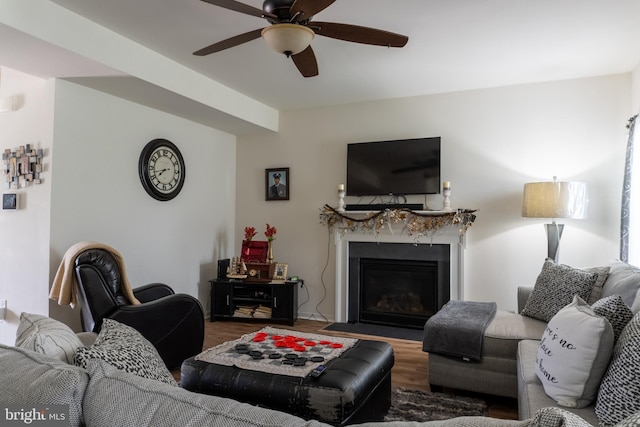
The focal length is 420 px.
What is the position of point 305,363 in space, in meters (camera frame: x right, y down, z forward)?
(-0.08, 0.79, 2.21)

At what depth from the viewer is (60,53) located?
2859mm

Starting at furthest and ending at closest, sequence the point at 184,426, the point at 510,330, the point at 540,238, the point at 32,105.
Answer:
the point at 540,238
the point at 32,105
the point at 510,330
the point at 184,426

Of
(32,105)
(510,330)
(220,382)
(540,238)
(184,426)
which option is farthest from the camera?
(540,238)

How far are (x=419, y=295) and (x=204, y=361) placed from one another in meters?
2.86

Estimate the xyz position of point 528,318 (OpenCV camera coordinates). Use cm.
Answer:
(150, 75, 302)

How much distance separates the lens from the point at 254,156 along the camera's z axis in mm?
5469

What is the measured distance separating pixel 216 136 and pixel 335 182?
1.60m

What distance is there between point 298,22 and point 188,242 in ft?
10.6

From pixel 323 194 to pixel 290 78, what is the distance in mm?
1473

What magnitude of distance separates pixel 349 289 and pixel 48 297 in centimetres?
290

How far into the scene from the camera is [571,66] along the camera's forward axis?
12.2 ft

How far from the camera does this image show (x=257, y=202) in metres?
5.43

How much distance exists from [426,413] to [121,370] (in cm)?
207

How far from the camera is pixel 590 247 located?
3.92 meters

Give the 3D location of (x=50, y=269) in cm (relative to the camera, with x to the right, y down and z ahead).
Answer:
(-211, 44, 330)

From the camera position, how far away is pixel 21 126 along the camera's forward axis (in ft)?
11.6

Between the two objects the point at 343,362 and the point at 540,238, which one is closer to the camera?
the point at 343,362

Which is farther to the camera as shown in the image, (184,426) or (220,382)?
(220,382)

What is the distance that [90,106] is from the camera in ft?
11.9

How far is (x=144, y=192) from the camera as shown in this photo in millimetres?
4176

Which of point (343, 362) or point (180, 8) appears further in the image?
point (180, 8)

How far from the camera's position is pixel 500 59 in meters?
3.59
